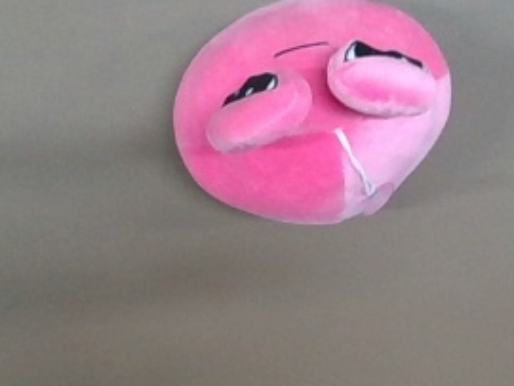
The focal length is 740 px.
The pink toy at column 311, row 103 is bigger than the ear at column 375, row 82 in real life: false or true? true
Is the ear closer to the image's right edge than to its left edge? yes
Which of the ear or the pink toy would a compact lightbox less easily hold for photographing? the pink toy
